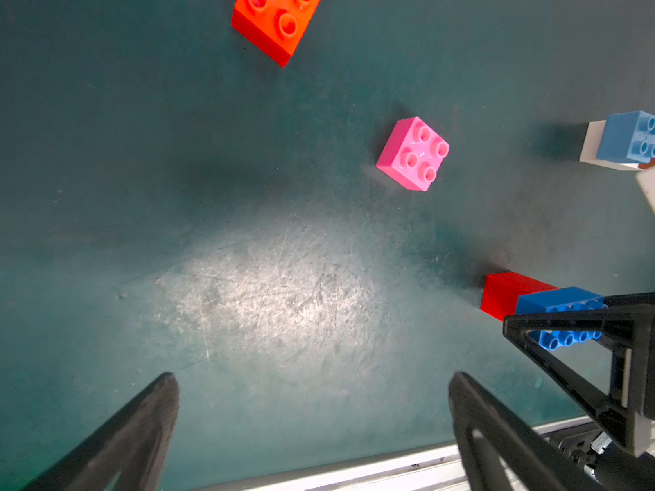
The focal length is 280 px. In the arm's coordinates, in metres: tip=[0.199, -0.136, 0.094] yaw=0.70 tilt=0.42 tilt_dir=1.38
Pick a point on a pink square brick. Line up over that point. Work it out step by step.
Pink square brick: at (416, 150)
Where the gripper would land: (269, 297)
Gap right in the image ≈ 0.088 m
Gap up in the image ≈ 0.084 m
Image right, in the arm's axes = (cos(yaw), sin(yaw)) = (cos(0.70), sin(0.70)) = (0.765, 0.644)
Image up, in the arm's axes = (-sin(yaw), cos(yaw)) = (-0.644, 0.765)
Move = gap right × image right + gap up × image up = 0.088 × (0.765, 0.644) + 0.084 × (-0.644, 0.765) = (0.013, 0.121) m
Target = tip + move = (0.199, -0.136) + (0.013, 0.121) = (0.212, -0.015) m
Length of the move = √(0.013² + 0.121²) = 0.122 m
Already lined up (within 0.02 m)? 0.122 ≥ 0.02, so no
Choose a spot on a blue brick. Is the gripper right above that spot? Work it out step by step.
Blue brick: at (631, 131)
Where the gripper would land: (269, 297)
Gap right in the image ≈ 0.269 m
Gap up in the image ≈ 0.100 m
Image right, in the arm's axes = (cos(yaw), sin(yaw)) = (cos(0.70), sin(0.70)) = (0.765, 0.644)
Image up, in the arm's axes = (-sin(yaw), cos(yaw)) = (-0.644, 0.765)
Move = gap right × image right + gap up × image up = 0.269 × (0.765, 0.644) + 0.100 × (-0.644, 0.765) = (0.141, 0.250) m
Target = tip + move = (0.199, -0.136) + (0.141, 0.250) = (0.340, 0.114) m
Length of the move = √(0.141² + 0.250²) = 0.287 m
Lined up (within 0.02 m)? 0.287 ≥ 0.02, so no
